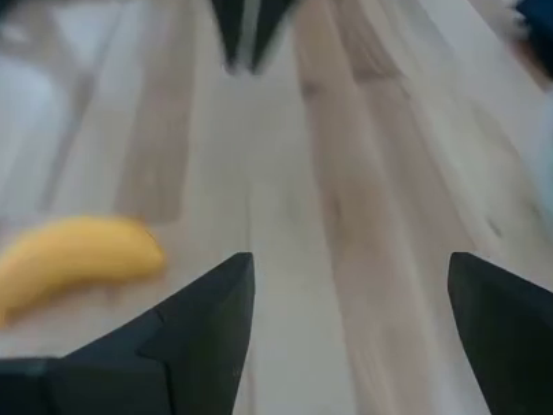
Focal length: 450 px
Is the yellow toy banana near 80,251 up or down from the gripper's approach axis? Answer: Down
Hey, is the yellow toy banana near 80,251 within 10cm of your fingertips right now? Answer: No
